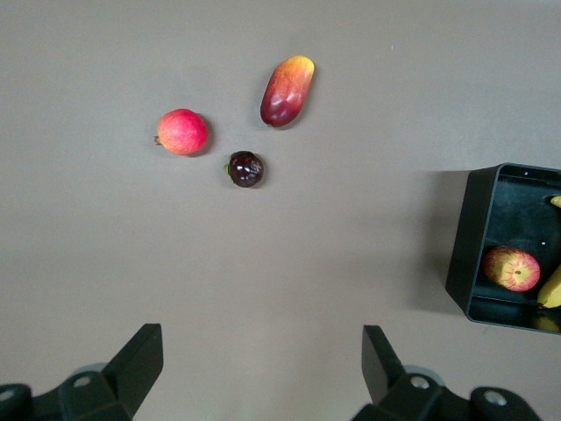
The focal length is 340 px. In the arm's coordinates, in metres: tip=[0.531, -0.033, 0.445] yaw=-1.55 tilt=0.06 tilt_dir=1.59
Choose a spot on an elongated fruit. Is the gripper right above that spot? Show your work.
Elongated fruit: pixel (285, 96)
Going straight down, the gripper lands at: (293, 226)
Error right in the picture ≈ -0.007 m
Error up in the picture ≈ 0.213 m
Picture right, in the arm's axes = (cos(yaw), sin(yaw)) = (cos(-1.55), sin(-1.55)) = (0.021, -1.000)
Picture up, in the arm's axes = (-sin(yaw), cos(yaw)) = (1.000, 0.021)
Move = error right × picture right + error up × picture up = -0.007 × (0.021, -1.000) + 0.213 × (1.000, 0.021) = (0.213, 0.011) m
Target = tip + move = (0.531, -0.033) + (0.213, 0.011) = (0.744, -0.022) m
Distance to move = √(0.213² + 0.011²) = 0.213 m
Lined up (within 0.02 m)? 0.213 ≥ 0.02, so no
